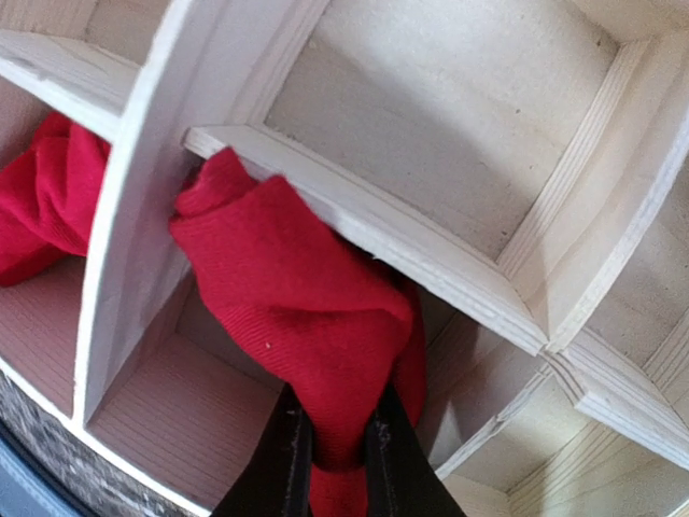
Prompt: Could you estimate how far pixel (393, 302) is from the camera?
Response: 6.5 centimeters

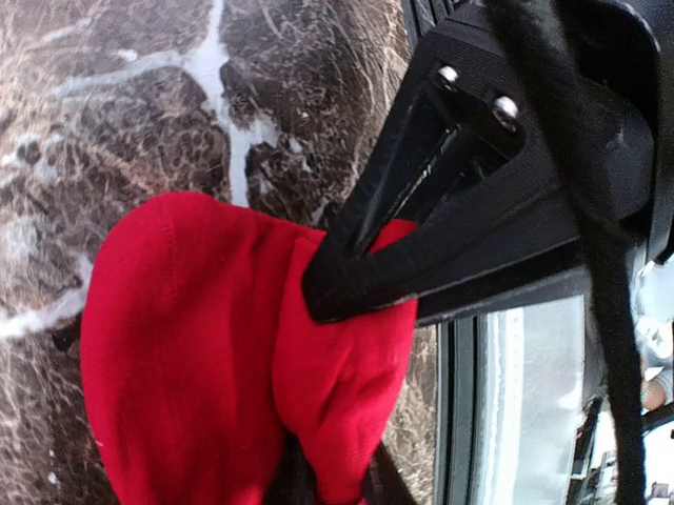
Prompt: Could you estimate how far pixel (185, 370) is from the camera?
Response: 7.4 centimeters

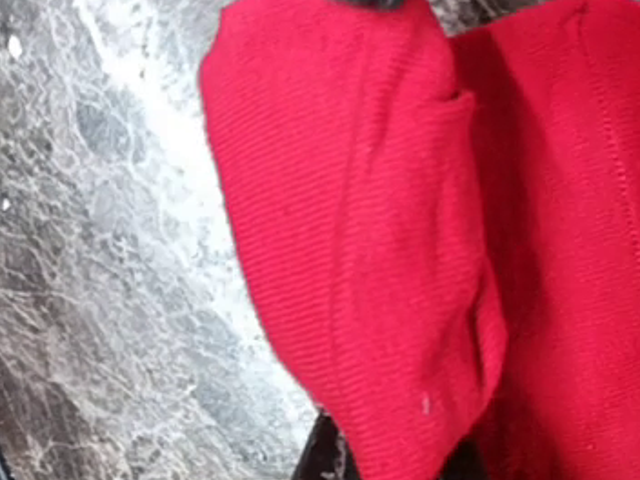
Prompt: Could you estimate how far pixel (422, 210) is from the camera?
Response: 6.6 centimeters

